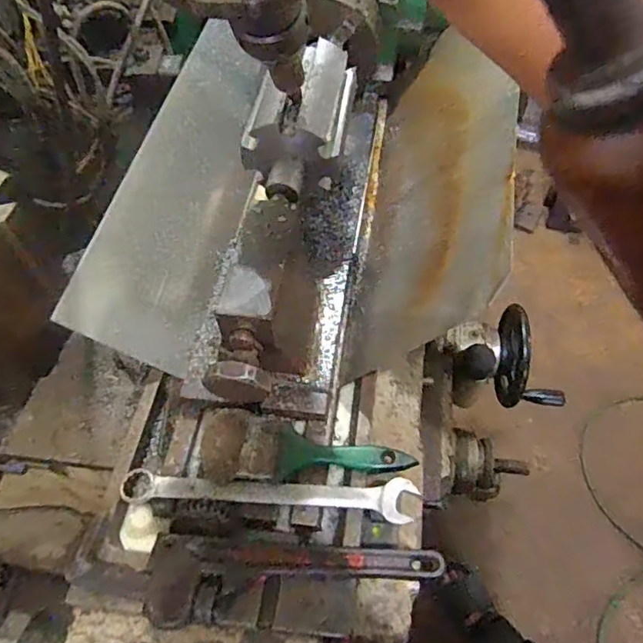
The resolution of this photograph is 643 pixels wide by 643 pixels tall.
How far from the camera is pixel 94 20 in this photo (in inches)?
49.23

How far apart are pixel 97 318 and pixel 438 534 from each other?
120.8 centimetres

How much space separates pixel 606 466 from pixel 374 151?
4.293 ft

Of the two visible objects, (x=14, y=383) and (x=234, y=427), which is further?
(x=14, y=383)

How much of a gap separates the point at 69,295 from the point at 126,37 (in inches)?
39.30

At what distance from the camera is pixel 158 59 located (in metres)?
1.319

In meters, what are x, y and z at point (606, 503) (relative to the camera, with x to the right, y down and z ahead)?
(0.840, 0.529, 1.574)

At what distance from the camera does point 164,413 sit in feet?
2.024

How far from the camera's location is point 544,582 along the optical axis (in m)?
1.488

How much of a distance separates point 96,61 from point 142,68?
10.2 cm

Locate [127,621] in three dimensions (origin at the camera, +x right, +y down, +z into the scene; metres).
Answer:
(-0.168, 0.261, 0.521)

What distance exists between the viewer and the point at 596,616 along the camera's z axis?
1.454 metres

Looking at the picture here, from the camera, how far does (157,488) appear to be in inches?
22.10

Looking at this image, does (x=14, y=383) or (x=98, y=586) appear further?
(x=14, y=383)

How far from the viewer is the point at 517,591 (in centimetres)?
146.9

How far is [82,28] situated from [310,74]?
914 mm

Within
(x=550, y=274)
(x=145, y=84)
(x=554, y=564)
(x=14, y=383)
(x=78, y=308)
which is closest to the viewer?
(x=78, y=308)

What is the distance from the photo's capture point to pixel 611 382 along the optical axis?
69.90 inches

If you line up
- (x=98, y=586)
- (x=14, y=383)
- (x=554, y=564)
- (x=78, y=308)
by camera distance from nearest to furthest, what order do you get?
(x=98, y=586), (x=78, y=308), (x=14, y=383), (x=554, y=564)

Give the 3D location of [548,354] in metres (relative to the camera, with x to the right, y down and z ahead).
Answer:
(0.799, 0.114, 1.850)

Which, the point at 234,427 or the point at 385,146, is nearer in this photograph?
the point at 234,427

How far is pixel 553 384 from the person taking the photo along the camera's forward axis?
185.7 cm

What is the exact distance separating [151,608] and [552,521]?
137.0cm
